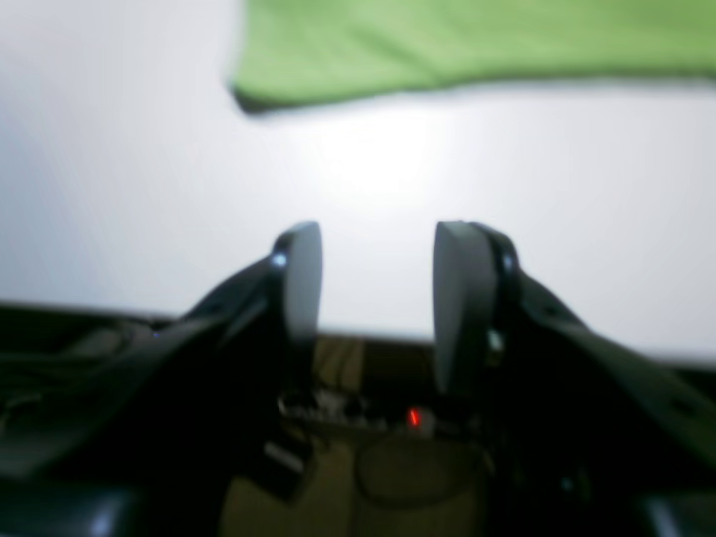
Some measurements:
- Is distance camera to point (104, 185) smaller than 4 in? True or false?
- false
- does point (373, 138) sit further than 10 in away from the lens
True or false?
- false
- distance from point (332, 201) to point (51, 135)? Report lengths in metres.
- around 0.161 m
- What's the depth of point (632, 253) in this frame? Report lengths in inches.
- around 6.2 in
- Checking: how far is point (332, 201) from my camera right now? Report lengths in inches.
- around 7.3 in
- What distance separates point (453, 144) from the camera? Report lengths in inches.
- around 7.2 in
